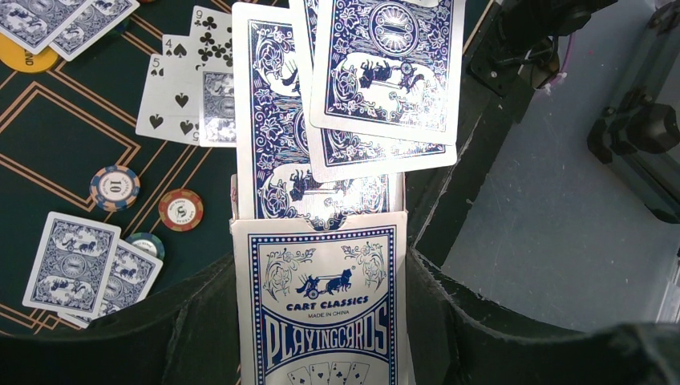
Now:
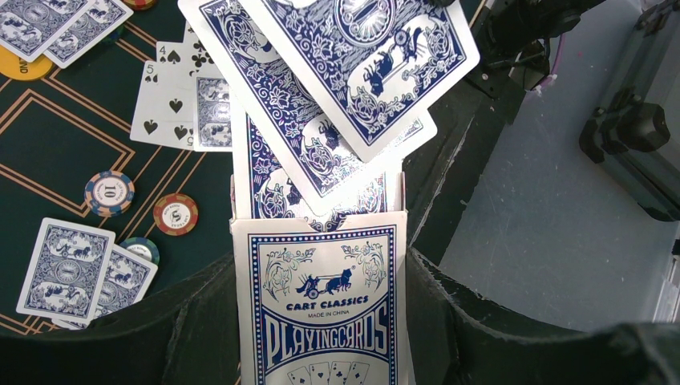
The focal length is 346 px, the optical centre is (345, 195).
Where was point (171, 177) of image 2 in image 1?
[176, 173]
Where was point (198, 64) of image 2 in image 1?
[204, 58]
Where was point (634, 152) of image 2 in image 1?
[643, 154]
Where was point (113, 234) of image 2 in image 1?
[118, 229]
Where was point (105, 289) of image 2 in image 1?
[110, 284]
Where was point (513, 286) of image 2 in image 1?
[517, 286]
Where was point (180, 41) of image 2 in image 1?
[187, 34]
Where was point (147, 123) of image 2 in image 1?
[152, 118]
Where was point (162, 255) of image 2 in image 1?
[167, 251]
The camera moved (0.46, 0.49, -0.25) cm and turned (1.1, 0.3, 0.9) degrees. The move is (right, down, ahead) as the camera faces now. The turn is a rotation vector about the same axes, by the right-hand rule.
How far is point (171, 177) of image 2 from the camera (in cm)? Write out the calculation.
Match in image 1: (176, 173)
Lens distortion: small
Without the rotation = (176, 173) rotated by (-1.1, -0.3, -0.9) degrees = (174, 182)
Shift in y = 182 - 177 = 5 px, too small to triangulate
Estimated depth ≈ 35.7 cm
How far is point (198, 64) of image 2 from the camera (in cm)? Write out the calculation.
Match in image 1: (204, 58)
Lens distortion: small
Without the rotation = (204, 58) rotated by (-1.1, -0.3, -0.9) degrees = (201, 68)
Shift in y = 68 - 64 = 4 px, too small to triangulate
Estimated depth ≈ 37.6 cm
